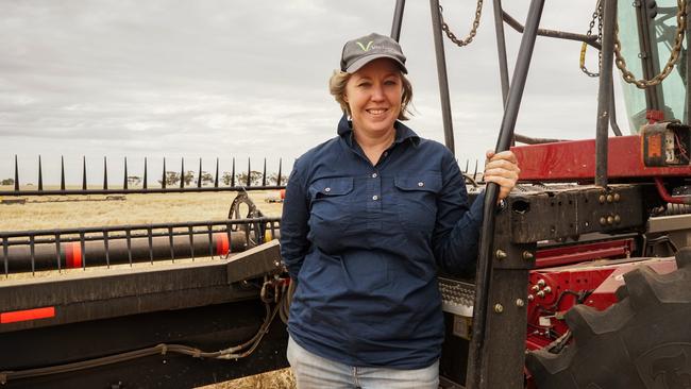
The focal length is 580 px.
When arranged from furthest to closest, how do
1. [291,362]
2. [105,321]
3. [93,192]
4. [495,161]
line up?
1. [93,192]
2. [105,321]
3. [291,362]
4. [495,161]

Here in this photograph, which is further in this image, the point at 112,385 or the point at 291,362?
the point at 112,385

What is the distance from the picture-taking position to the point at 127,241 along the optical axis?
3.39 meters

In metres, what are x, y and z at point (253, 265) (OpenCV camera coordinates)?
(-0.46, 0.35, 2.85)

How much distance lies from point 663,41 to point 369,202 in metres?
2.69

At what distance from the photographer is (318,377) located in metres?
1.86

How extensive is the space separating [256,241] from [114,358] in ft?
3.87

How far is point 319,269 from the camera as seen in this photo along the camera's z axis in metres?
1.91

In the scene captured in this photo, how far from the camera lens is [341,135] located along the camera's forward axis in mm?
1984

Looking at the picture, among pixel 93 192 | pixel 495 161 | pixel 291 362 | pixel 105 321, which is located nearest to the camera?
pixel 495 161

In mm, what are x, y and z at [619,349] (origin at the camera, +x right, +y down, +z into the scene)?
(855, 483, 1797)

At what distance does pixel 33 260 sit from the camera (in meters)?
3.05

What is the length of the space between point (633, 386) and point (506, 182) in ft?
2.47

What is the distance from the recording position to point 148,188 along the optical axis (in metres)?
3.77

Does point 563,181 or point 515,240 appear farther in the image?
point 563,181

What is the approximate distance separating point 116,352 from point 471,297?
72.3 inches

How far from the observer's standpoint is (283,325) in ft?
10.8

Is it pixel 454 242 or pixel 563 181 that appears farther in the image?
pixel 563 181

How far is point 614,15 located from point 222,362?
2.49m

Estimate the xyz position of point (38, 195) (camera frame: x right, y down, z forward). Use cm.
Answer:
(-178, 0, 334)

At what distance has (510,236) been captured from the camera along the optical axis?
5.93 feet

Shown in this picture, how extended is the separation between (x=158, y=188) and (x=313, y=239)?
216 cm

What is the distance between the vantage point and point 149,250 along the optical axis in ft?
11.4
